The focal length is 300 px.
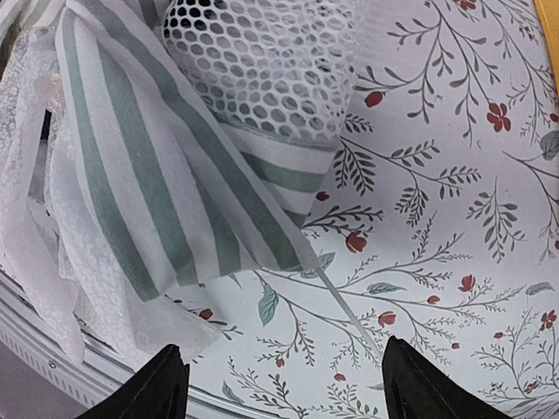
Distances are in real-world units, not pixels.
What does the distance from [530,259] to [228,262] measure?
19.4 centimetres

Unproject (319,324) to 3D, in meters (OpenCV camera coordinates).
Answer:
(0.024, 0.073, 0.177)

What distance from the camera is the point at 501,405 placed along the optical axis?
0.174 metres

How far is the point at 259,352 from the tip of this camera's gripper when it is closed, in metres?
0.106

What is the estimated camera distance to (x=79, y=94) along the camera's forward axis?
0.084m

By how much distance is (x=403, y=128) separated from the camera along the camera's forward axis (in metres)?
0.149

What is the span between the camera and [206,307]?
0.608 feet

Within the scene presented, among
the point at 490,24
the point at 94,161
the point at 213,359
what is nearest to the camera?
the point at 94,161

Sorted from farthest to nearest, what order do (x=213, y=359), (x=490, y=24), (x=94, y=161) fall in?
(x=213, y=359), (x=490, y=24), (x=94, y=161)

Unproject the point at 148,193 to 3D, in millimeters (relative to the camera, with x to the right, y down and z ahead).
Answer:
(-42, -5, 88)

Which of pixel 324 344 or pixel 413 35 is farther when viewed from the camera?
pixel 324 344

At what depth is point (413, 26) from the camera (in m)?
0.136

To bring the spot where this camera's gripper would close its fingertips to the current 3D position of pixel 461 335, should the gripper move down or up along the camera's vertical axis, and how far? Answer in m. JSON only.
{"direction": "down", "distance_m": 0.036}

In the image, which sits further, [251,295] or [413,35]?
[251,295]

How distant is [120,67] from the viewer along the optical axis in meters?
0.090

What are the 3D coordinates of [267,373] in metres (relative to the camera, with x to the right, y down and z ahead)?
(-0.009, 0.118, 0.190)

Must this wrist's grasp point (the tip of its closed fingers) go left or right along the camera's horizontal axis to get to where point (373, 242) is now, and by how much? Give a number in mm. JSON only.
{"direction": "right", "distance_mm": 51}

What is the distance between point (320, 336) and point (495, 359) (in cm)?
14.4

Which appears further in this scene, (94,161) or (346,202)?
(346,202)

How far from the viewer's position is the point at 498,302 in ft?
0.520

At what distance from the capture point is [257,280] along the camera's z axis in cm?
17.7

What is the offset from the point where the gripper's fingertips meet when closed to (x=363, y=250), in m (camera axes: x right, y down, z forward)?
(0.046, -0.028, 0.071)

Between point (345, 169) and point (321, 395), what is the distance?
163 millimetres

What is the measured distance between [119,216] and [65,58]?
6.9 cm

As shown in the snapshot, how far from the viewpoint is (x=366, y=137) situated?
152 millimetres

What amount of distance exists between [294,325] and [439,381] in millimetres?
125

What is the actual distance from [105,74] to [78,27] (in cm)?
3.2
